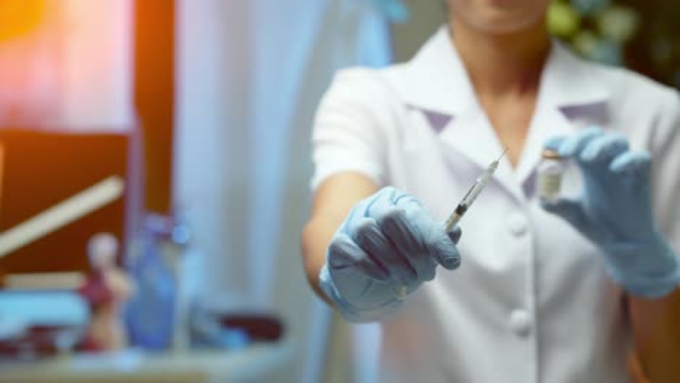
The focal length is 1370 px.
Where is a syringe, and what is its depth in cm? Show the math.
Position in the image: (462, 208)
Edges: (397, 298), (504, 150)
Size in pixels = sqrt((504 - 397)^2 + (298 - 150)^2) = 183 px
Actual size: about 13.9 cm
Distance = focal length * actual size / size in pixels = 1370 * 13.9 / 183 = 104.1 cm
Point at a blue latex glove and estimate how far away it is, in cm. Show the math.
Position in the image: (384, 256)
Edges: (333, 301), (429, 215)
Size in pixels = sqrt((429 - 333)^2 + (301 - 215)^2) = 129 px
Actual size: about 9.4 cm
Distance = focal length * actual size / size in pixels = 1370 * 9.4 / 129 = 99.8 cm
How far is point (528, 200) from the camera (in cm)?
119.6
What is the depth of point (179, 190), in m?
1.49
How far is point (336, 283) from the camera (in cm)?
103.2
